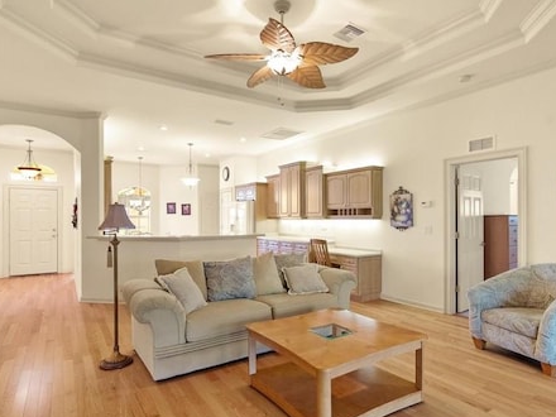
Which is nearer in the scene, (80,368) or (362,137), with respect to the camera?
(80,368)

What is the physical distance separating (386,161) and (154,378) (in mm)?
4369

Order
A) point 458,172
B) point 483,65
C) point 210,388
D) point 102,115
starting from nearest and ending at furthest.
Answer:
point 210,388, point 483,65, point 458,172, point 102,115

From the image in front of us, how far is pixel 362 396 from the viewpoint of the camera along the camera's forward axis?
2554mm

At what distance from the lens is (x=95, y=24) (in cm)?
356

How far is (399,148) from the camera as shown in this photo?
18.2ft

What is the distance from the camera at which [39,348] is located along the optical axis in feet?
13.0

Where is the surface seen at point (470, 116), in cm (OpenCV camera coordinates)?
(243, -115, 453)

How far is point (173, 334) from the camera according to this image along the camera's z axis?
3.10 m

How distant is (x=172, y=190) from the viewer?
11.6 metres

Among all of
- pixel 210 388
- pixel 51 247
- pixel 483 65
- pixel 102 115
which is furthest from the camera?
pixel 51 247

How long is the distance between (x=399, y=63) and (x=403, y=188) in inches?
78.0

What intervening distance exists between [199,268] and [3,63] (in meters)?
2.92

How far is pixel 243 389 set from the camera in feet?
9.56

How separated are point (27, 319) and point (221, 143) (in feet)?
15.3

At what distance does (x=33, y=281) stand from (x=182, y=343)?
650cm

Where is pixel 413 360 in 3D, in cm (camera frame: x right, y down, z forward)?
(125, 139, 336)

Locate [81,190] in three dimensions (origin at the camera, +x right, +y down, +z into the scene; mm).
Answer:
(-2937, -281, 5934)

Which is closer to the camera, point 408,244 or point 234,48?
point 234,48

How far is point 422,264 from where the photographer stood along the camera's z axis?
520 centimetres

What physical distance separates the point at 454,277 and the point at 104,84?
501 cm

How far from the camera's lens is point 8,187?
8733 millimetres

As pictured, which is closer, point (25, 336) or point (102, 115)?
point (25, 336)
